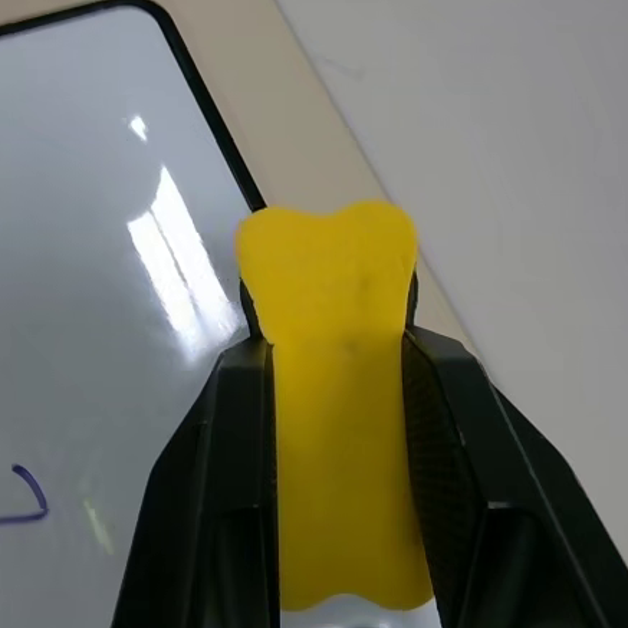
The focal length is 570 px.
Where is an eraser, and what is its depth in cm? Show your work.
Location: (339, 387)
Endpoints: (324, 215), (353, 594)
Size in the image = √((353 − 324)² + (594 − 215)²) = 380 px
True size ≈ 6.3 cm
Distance from the camera = focal length × true size ÷ size in the image = 570 × 6.3 ÷ 380 = 9.4 cm
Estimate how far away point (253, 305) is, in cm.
9.8
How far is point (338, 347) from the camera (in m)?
0.093
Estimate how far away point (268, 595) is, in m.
0.065
